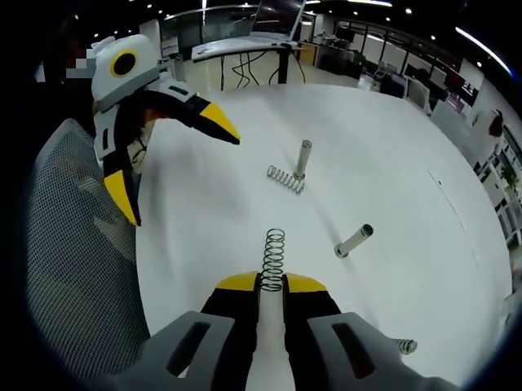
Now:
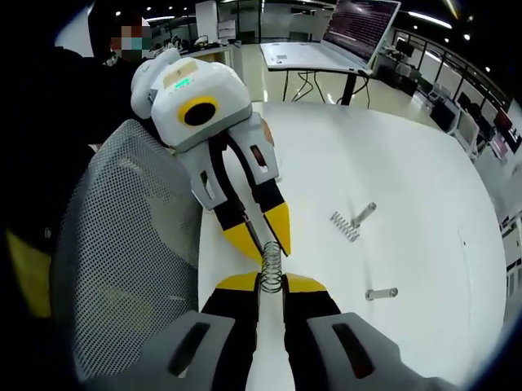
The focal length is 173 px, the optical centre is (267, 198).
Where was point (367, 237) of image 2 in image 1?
[315, 186]
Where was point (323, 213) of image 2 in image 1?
[258, 170]
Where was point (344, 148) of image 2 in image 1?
[277, 115]
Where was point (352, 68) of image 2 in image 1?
[275, 42]
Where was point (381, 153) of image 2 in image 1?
[319, 114]
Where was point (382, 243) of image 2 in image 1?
[337, 191]
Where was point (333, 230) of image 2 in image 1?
[273, 186]
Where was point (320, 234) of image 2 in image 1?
[258, 192]
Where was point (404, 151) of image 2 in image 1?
[345, 109]
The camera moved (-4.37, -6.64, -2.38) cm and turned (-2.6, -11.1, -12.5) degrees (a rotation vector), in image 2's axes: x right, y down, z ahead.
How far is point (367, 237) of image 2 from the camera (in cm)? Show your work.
Match in image 1: (315, 186)
Lens distortion: too large to triangulate
Depth ≈ 23.1 cm
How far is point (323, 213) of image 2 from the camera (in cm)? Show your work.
Match in image 1: (258, 170)
Lens distortion: small
Corrected for the turn = (258, 170) rotated by (2.6, 11.1, 12.5) degrees = (299, 164)
Disparity in y = 164 - 213 = -49 px
Pixels from centre = 164 - 198 = -34 px
Depth = (focal length × move down - pixels from centre × move ahead) / disparity = (173 × (-6.64) - (-34) × (-2.38)) / (-49) = (-1148.72 - 80.92) / (-49) = -1229.64 / (-49) = 25.1 cm
